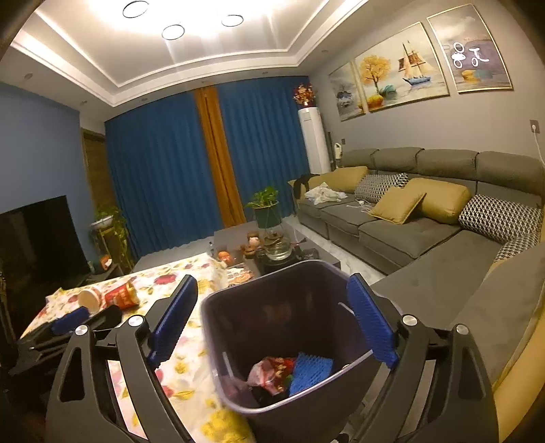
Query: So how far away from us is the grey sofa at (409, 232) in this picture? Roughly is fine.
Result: 117 cm
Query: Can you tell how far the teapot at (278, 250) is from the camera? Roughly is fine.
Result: 106 cm
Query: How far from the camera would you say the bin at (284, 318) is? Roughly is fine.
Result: 37 cm
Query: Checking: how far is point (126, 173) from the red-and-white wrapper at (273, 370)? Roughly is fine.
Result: 350 cm
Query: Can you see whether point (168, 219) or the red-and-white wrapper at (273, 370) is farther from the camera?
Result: Point (168, 219)
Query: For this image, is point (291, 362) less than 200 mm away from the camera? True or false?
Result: False
